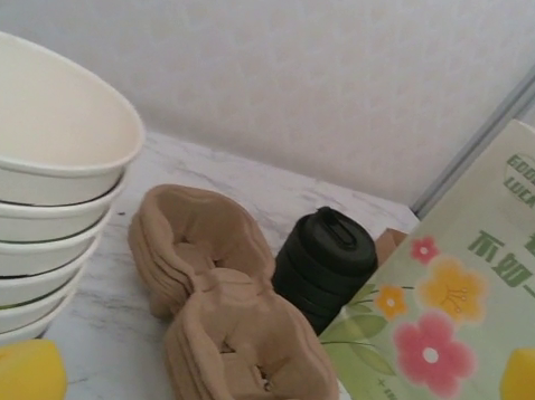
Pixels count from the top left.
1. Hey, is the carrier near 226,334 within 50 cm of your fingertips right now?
Yes.
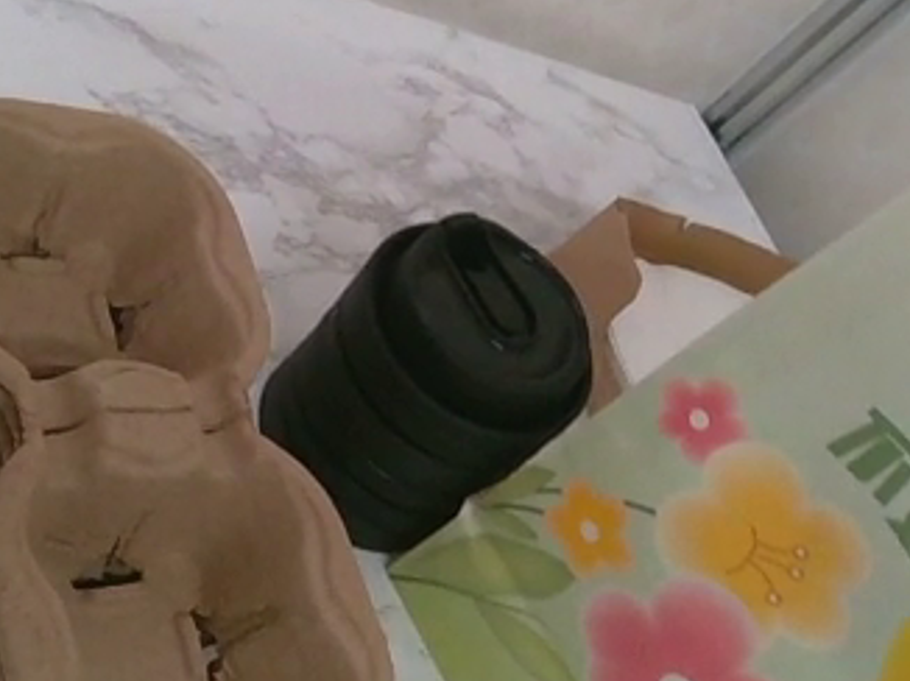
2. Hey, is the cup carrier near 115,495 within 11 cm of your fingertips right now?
No.
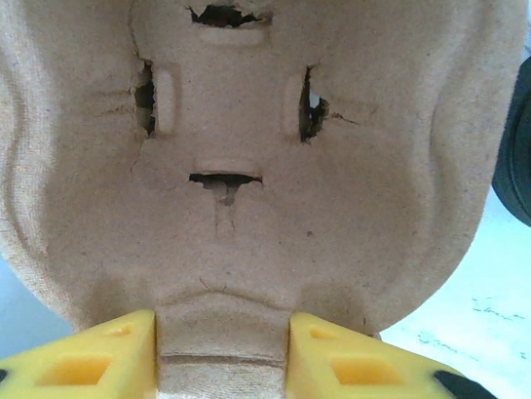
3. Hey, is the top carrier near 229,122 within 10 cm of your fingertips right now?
Yes.
